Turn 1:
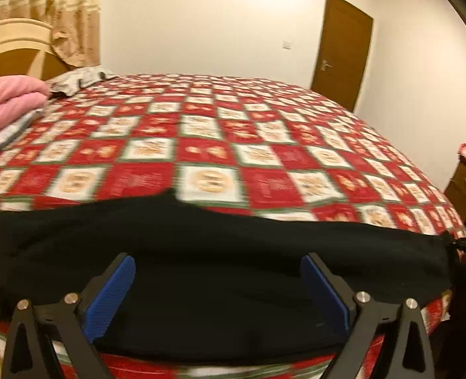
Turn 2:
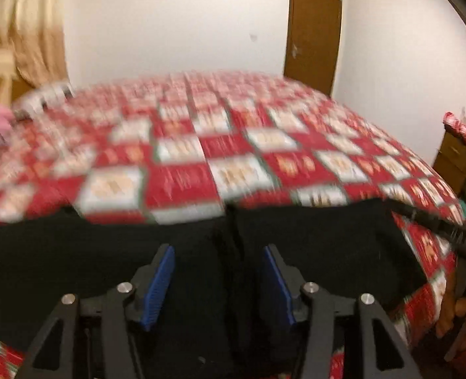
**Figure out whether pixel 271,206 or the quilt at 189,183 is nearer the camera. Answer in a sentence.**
Pixel 271,206 sits closer.

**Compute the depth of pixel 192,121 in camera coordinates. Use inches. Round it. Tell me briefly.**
Around 18 inches.

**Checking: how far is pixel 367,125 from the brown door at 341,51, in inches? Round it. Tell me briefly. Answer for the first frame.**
Approximately 79 inches.

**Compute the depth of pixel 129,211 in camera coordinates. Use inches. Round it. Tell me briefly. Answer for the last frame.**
Depth: 8 inches.

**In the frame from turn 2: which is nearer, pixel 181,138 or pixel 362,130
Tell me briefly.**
Pixel 181,138.

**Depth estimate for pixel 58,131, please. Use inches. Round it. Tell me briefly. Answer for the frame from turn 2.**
About 16 inches.

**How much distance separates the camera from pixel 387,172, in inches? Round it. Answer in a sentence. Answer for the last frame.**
The camera is 13 inches from pixel 387,172.

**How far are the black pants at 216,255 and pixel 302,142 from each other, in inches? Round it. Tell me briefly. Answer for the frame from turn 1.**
roughly 15 inches

